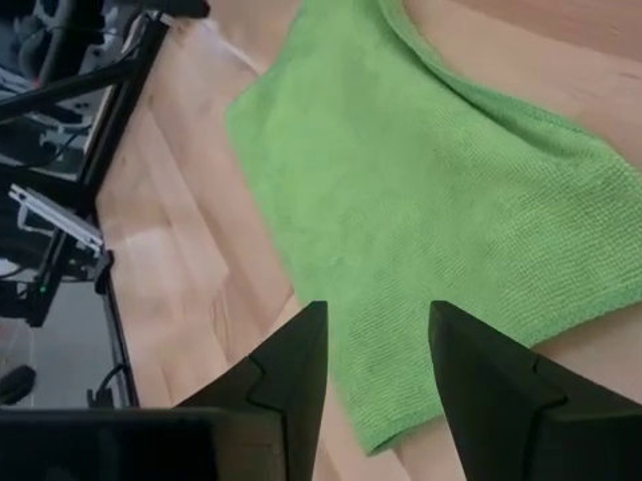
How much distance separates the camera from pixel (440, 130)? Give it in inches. 8.9 in
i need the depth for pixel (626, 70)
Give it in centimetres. 17.6 cm
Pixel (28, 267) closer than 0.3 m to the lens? no
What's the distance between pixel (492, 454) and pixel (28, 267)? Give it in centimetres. 90.1 cm
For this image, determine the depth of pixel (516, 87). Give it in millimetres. 212 mm
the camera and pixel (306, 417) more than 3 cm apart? yes
